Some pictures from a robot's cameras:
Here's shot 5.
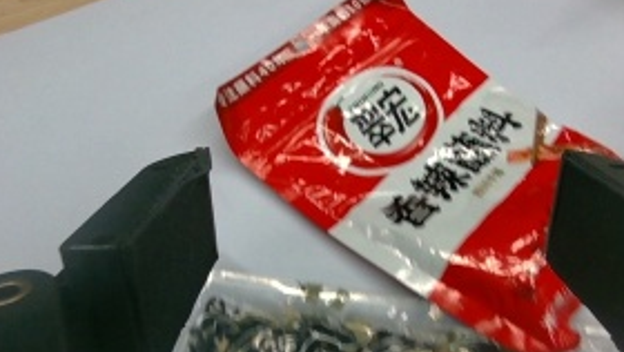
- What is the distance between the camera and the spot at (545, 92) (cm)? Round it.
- 30 cm
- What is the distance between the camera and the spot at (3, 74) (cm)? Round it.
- 31 cm
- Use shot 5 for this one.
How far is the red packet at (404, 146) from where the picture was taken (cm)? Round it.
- 27 cm
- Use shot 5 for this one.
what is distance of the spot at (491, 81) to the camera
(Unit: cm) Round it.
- 30 cm
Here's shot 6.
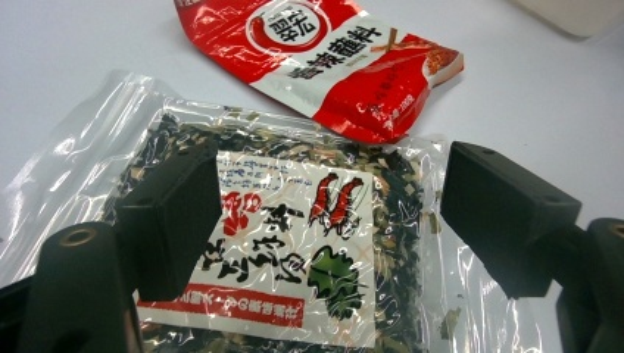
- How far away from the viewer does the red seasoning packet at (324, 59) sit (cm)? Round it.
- 26 cm
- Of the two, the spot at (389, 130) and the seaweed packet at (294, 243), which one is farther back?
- the spot at (389, 130)
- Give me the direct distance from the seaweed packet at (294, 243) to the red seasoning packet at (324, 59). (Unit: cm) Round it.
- 16 cm
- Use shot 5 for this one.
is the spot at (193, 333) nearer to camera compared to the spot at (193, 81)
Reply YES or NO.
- YES
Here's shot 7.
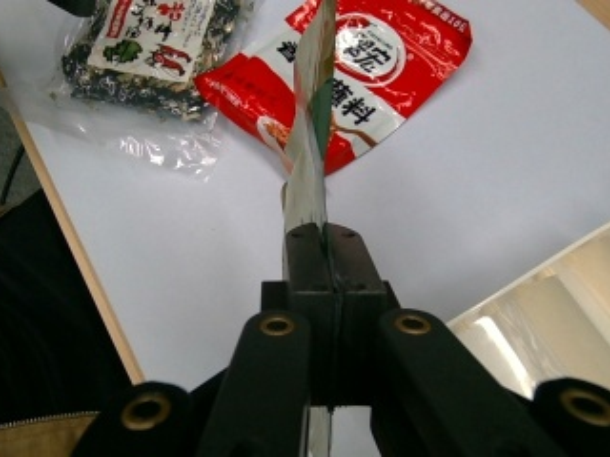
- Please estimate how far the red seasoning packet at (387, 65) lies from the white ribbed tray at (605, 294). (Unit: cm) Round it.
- 25 cm
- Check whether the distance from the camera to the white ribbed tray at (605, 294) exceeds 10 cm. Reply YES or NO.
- YES
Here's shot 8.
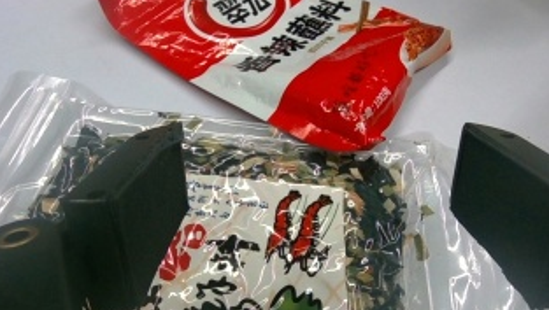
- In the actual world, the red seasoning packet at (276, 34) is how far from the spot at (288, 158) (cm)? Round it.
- 11 cm
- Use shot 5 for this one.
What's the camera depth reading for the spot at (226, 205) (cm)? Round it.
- 25 cm
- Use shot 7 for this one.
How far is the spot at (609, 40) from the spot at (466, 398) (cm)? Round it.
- 46 cm
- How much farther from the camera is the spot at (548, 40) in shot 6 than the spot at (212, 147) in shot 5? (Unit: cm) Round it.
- 5 cm
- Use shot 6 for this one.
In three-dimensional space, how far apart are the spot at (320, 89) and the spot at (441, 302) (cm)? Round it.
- 15 cm
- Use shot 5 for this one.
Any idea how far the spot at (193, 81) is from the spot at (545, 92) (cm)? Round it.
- 22 cm
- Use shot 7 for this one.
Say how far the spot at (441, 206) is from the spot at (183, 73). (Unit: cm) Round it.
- 25 cm
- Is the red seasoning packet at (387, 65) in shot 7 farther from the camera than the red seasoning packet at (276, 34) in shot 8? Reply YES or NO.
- YES
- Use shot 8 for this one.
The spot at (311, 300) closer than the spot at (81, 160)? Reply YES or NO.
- YES
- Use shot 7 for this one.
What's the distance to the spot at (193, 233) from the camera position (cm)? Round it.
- 34 cm
